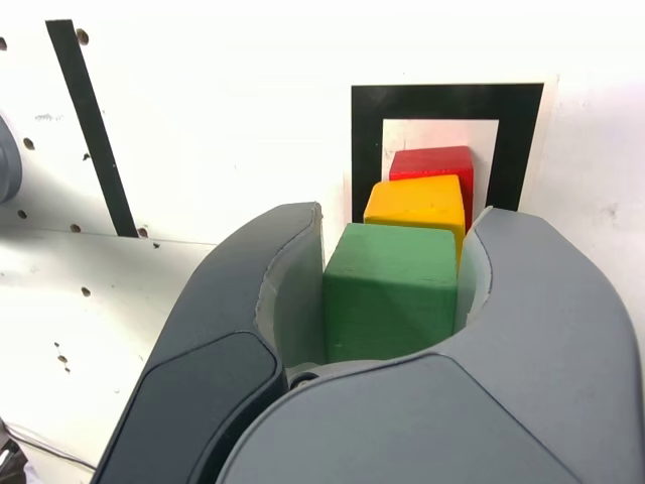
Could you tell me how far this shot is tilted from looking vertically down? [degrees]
31

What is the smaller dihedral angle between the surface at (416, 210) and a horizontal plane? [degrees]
88

